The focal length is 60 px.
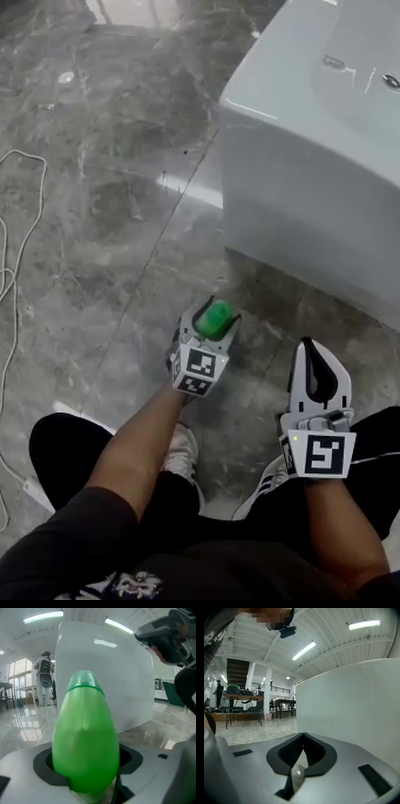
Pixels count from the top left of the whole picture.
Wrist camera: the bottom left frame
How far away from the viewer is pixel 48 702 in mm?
1430

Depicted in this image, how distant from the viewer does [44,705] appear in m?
1.24

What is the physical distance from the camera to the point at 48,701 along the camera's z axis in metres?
1.44

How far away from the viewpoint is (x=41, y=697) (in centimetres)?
128.2

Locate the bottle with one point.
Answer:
[85, 734]
